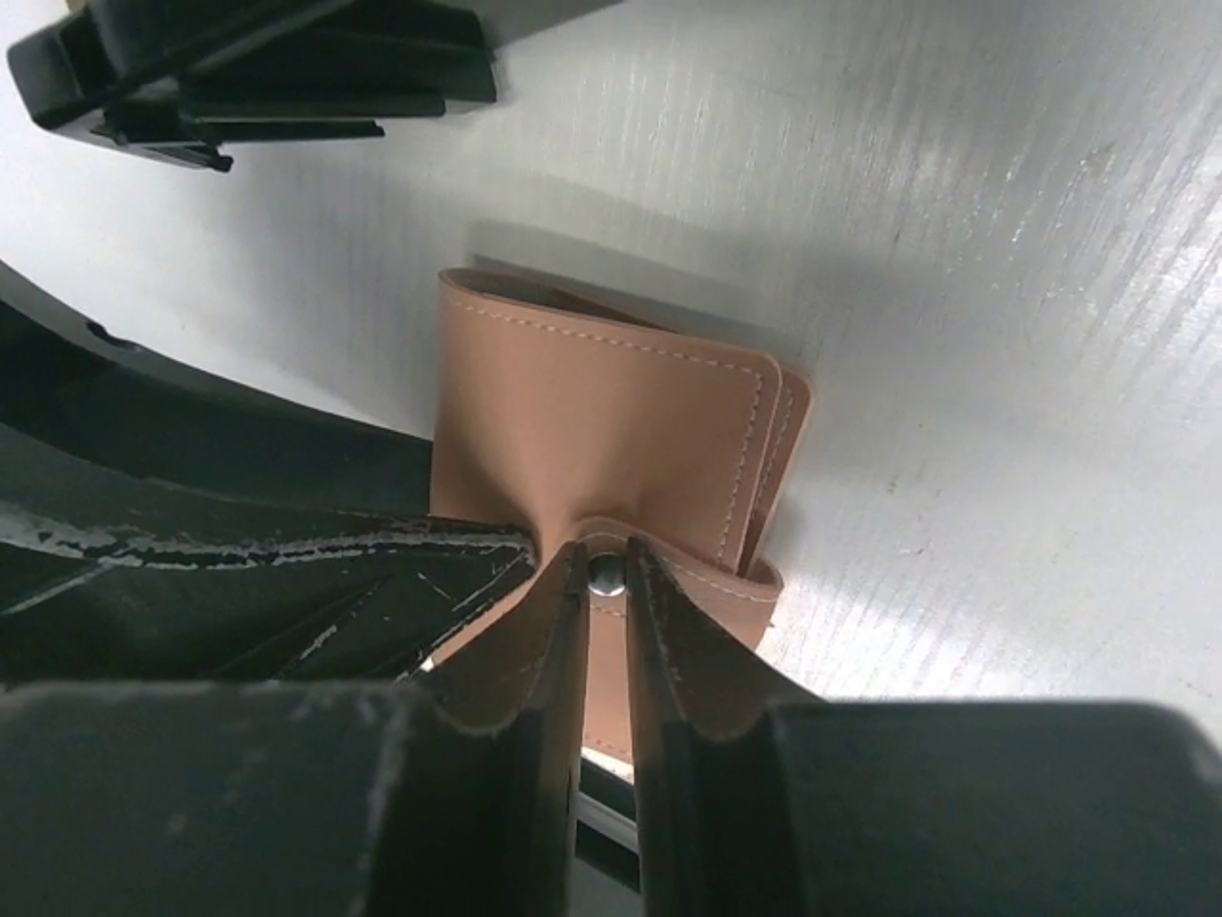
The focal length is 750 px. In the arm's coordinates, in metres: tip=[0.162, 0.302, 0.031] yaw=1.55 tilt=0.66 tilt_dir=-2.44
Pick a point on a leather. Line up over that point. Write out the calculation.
Leather: at (600, 428)
Spot straight below the gripper: (606, 556)
Offset right in the picture ≈ -0.004 m
Offset up in the picture ≈ 0.025 m
Picture right, in the arm's axes = (cos(yaw), sin(yaw)) = (cos(1.55), sin(1.55)) = (0.021, 1.000)
Picture up, in the arm's axes = (-sin(yaw), cos(yaw)) = (-1.000, 0.021)
Move = offset right × picture right + offset up × picture up = -0.004 × (0.021, 1.000) + 0.025 × (-1.000, 0.021) = (-0.025, -0.003) m
Goal = tip + move = (0.162, 0.302) + (-0.025, -0.003) = (0.137, 0.299) m
Distance to move = √((-0.025)² + (-0.003)²) = 0.025 m
Lined up already (within 0.02 m)? 0.025 ≥ 0.02, so no
